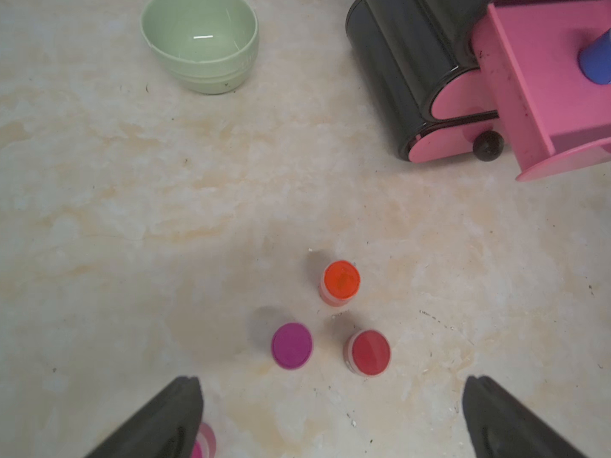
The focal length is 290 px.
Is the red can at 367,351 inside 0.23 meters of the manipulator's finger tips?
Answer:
yes
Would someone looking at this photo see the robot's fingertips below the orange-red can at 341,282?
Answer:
yes
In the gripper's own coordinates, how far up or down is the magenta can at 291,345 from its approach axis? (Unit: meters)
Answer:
down by 0.086 meters
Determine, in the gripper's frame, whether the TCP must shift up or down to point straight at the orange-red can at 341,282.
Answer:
down
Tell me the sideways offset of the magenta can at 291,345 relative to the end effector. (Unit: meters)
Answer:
left by 0.023 meters
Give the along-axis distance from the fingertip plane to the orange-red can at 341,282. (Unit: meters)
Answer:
about 0.125 meters
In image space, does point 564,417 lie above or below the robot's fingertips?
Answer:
below
